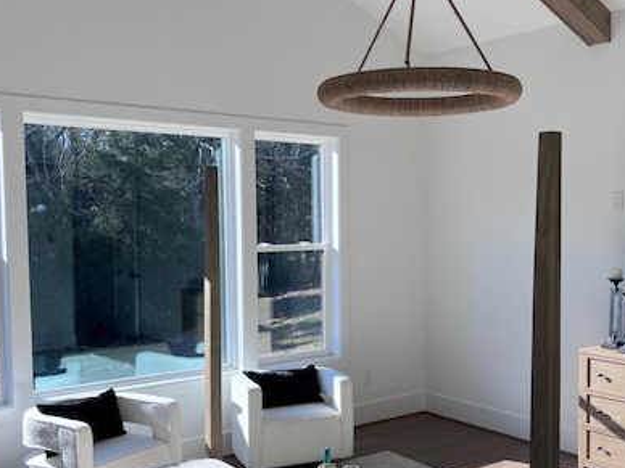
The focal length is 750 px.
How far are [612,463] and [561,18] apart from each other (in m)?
2.67

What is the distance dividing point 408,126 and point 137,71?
2227 mm

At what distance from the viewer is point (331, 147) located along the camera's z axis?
559 cm

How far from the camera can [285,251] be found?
5396mm

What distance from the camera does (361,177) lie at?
564cm

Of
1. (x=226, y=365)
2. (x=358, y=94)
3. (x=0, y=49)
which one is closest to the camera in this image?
(x=358, y=94)

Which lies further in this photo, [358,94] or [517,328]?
[517,328]

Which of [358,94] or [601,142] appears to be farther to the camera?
[601,142]

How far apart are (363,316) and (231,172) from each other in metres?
1.51

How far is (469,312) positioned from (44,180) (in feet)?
10.2

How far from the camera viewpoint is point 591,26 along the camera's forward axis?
4543mm

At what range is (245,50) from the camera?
5.05 meters

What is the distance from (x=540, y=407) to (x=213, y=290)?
6.36 ft

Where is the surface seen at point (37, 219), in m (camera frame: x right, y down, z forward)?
(-1.57, -0.08, 4.43)

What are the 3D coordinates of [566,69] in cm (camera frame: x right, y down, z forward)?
(167, -108, 489)

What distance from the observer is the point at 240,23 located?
5.04 metres

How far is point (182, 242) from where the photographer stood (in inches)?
196

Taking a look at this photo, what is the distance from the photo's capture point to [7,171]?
419 cm

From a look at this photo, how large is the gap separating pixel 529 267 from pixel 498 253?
0.33 m

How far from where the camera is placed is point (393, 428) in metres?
5.52

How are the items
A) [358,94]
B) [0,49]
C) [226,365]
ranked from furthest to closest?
[226,365], [0,49], [358,94]

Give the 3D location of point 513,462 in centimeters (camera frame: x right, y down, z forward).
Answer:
(128, 146, 466)
